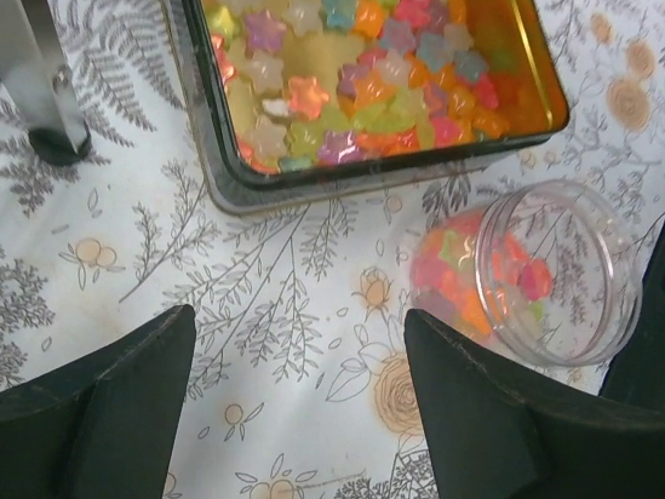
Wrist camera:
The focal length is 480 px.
Q1. I want to know how far the surface at x=145, y=389 is from the camera.
(A) 33.1 cm (B) 15.2 cm (C) 22.4 cm (D) 10.3 cm
A1. (D)

Q2. Find the distance between the surface at x=619, y=108 and the camera.
(A) 33.7 cm (B) 64.3 cm
A2. (A)

Q3. camera to the surface at x=51, y=331 distance pls
(A) 18.3 cm (B) 31.4 cm
A3. (A)

Q4. Which of the surface at x=124, y=423 or the surface at x=303, y=460 is the shorter distance from the camera?
(A) the surface at x=124, y=423 (B) the surface at x=303, y=460
A4. (A)

Q5. What's the depth of the surface at x=382, y=483 in this frame?
(A) 32.6 cm (B) 22.5 cm
A5. (B)

Q6. Need depth of the surface at x=95, y=292 from the camera.
(A) 10.6 cm (B) 19.1 cm
A6. (B)

Q7. Estimate, in the real 3D scene, the distance from the surface at x=51, y=331 to the surface at x=124, y=423.
(A) 11.7 cm (B) 5.5 cm
A7. (A)

